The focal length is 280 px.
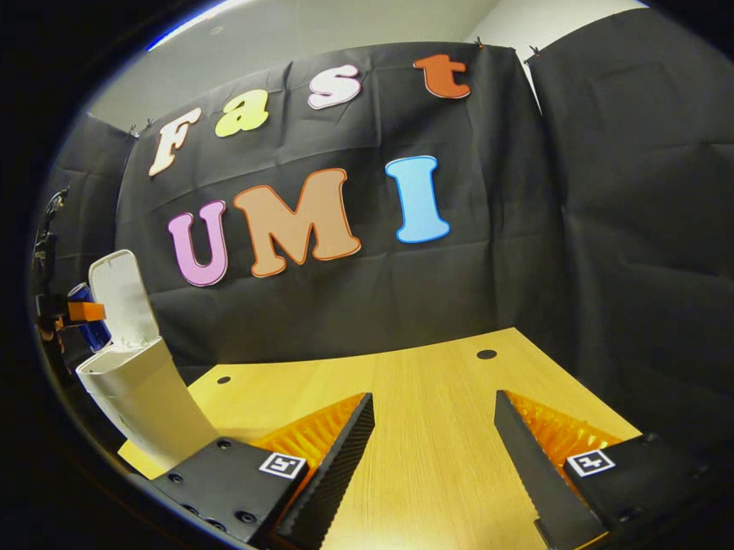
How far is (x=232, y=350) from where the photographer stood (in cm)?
93.3

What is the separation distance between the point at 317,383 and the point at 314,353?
0.206 metres

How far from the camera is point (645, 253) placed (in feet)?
1.465

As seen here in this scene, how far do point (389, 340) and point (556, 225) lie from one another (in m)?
0.728

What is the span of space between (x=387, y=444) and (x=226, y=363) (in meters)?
0.793

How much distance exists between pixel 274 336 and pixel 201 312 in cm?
30.9

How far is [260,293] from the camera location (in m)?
0.905

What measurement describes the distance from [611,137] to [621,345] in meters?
0.717

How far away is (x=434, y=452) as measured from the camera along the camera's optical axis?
372 mm

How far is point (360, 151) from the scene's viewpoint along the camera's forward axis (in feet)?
2.727

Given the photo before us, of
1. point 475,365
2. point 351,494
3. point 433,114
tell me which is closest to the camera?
point 351,494

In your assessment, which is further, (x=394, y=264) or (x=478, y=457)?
(x=394, y=264)

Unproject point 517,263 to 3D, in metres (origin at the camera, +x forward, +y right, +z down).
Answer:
(0.819, 0.488, -0.052)

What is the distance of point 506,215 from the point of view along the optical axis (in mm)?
808

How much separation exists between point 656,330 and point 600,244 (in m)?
0.348

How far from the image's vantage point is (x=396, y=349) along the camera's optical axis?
0.903 meters

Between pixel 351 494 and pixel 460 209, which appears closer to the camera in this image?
pixel 351 494

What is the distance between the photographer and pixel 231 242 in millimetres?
864

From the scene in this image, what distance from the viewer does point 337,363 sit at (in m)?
0.859

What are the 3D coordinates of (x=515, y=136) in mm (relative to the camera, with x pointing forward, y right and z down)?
(759, 475, -569)

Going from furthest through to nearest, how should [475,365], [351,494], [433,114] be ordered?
[433,114] > [475,365] > [351,494]

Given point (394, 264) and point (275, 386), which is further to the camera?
point (394, 264)

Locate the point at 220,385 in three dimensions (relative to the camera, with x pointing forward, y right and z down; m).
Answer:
(0.769, -0.515, 0.392)
